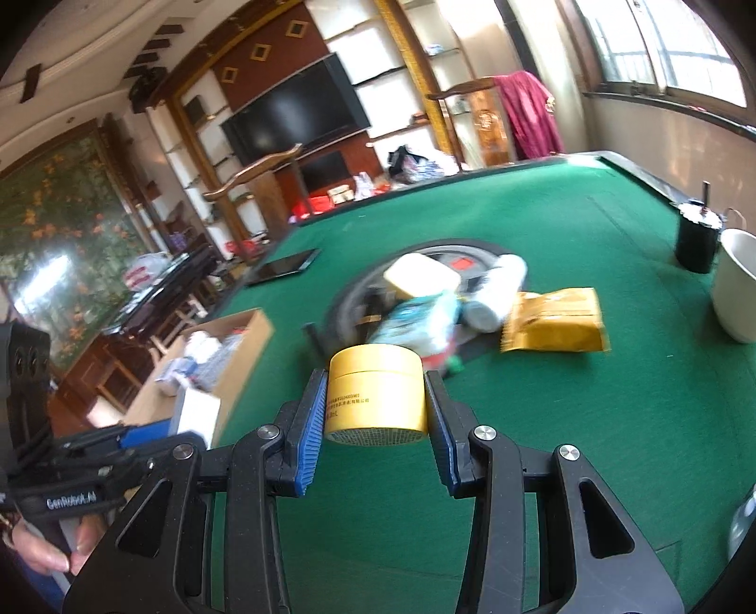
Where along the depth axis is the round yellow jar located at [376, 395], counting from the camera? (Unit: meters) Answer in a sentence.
From the lens, the round yellow jar located at [376, 395] is about 0.096 m away.
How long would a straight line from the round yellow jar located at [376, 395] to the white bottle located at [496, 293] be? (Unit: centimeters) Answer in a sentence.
Between the round yellow jar located at [376, 395] and the white bottle located at [496, 293], the distance is 15.7 cm.
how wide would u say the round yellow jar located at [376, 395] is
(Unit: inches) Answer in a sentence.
The real-world width of the round yellow jar located at [376, 395] is close to 1.4 in.
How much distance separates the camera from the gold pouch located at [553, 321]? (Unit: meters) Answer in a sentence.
The estimated depth of the gold pouch located at [553, 321] from the camera is 0.173 m.
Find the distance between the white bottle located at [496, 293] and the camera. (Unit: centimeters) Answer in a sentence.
The range from the camera to the white bottle located at [496, 293] is 21.3 cm.
